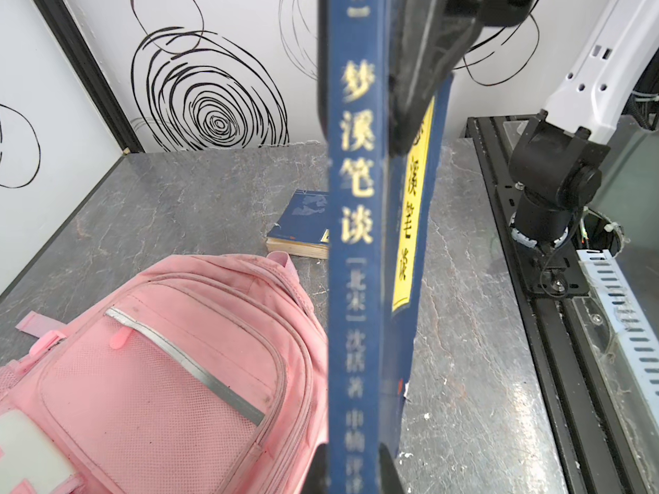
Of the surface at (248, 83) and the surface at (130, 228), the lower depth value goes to the surface at (130, 228).
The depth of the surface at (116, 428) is 29.9 cm.
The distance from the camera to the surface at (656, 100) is 56.9 cm.
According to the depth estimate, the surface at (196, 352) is 32.1 cm from the camera.
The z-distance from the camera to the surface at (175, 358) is 31.7 cm.
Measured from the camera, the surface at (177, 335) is 33.4 cm away.
